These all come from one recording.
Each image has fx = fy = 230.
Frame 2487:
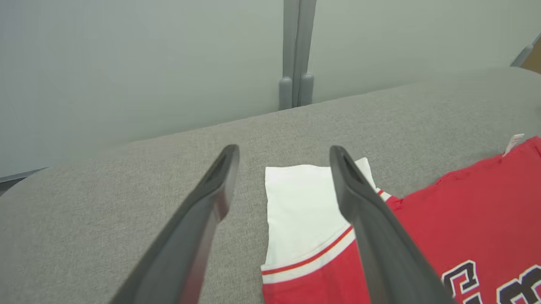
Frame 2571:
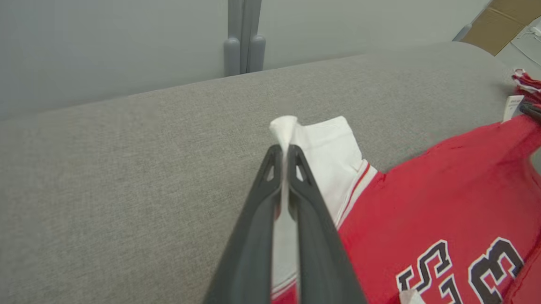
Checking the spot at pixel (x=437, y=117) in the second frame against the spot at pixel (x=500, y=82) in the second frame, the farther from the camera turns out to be the spot at pixel (x=500, y=82) in the second frame.
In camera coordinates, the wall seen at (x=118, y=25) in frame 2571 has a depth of 0.412 metres.
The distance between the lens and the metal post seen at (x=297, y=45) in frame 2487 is 0.568 metres.
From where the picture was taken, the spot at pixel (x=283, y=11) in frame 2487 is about 0.494 metres away.
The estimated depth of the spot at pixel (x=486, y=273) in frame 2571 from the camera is 0.200 metres.
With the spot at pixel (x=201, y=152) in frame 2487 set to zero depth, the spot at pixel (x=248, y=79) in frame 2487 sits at 0.285 metres.
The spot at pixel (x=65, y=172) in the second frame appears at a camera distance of 0.193 metres.
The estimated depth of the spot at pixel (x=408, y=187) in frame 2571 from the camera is 0.223 metres.
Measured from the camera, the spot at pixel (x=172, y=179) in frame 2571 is 0.202 metres away.
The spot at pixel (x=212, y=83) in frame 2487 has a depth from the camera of 0.591 metres.
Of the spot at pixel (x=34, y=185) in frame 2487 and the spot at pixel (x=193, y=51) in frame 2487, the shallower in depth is the spot at pixel (x=34, y=185) in frame 2487.
